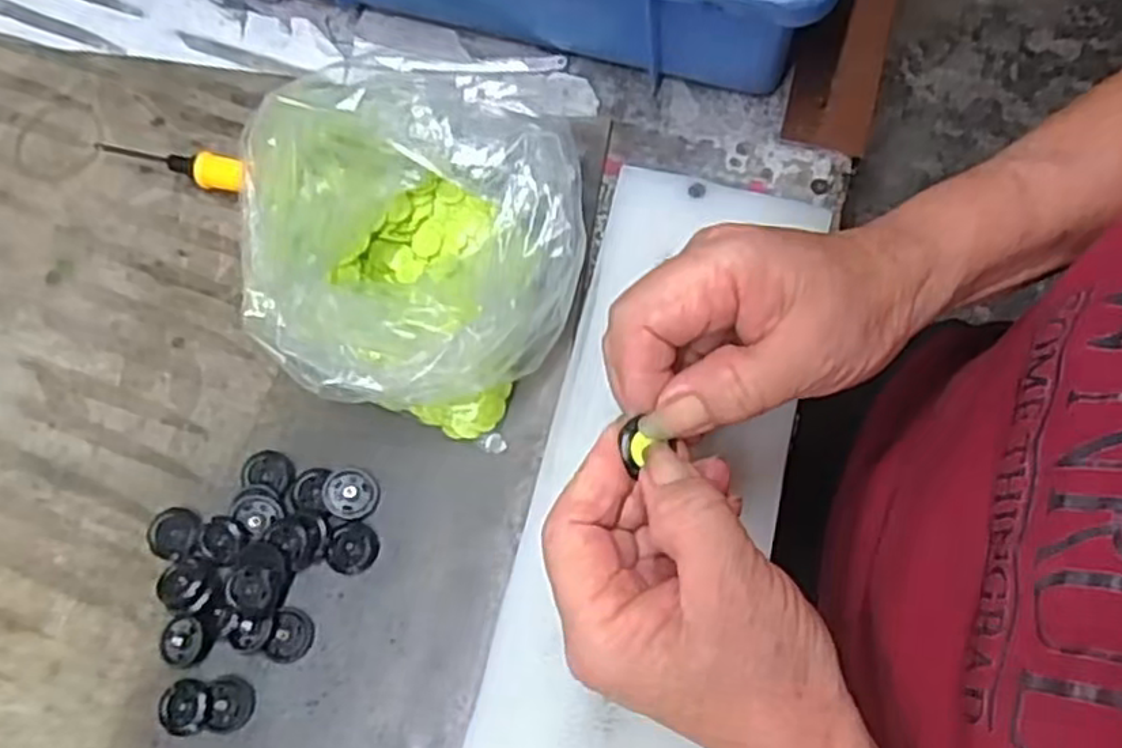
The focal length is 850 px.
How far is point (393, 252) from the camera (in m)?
0.304
